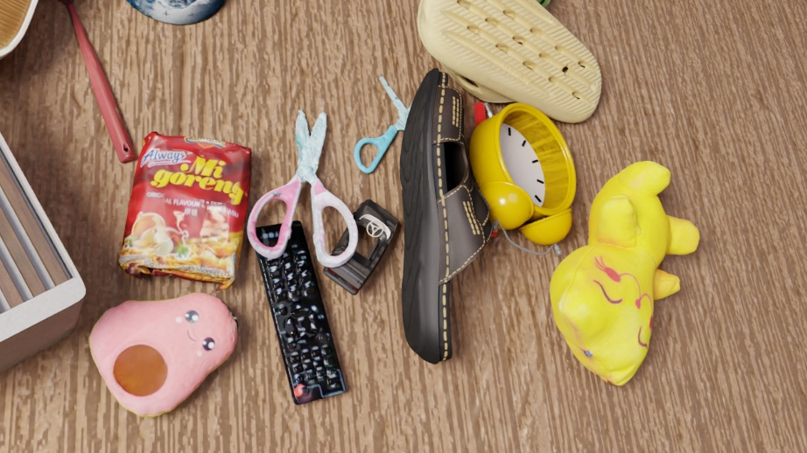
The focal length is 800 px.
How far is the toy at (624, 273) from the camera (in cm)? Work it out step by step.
Edge pixels: (669, 173), (577, 360)
True size across the line of sight ≈ 19.5 cm
Apparent size = √((669 − 577)² + (360 − 173)²) = 208 px
Depth = focal length × true size / apparent size = 800 × 19.5 / 208 = 75.0 cm
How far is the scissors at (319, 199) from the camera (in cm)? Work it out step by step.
Edge pixels: (323, 112), (323, 266)
True size across the line of sight ≈ 13.7 cm
Apparent size = 266 − 112 = 154 px
Depth = focal length × true size / apparent size = 800 × 13.7 / 154 = 71.2 cm
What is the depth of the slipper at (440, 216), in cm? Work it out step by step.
Edge pixels: (438, 68), (438, 363)
True size across the line of sight ≈ 25.9 cm
Apparent size = 363 − 68 = 295 px
Depth = focal length × true size / apparent size = 800 × 25.9 / 295 = 70.2 cm
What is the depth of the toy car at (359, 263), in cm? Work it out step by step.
Edge pixels: (383, 208), (338, 284)
True size across the line of sight ≈ 7.8 cm
Apparent size = √((383 − 338)² + (284 − 208)²) = 88 px
Depth = focal length × true size / apparent size = 800 × 7.8 / 88 = 70.9 cm
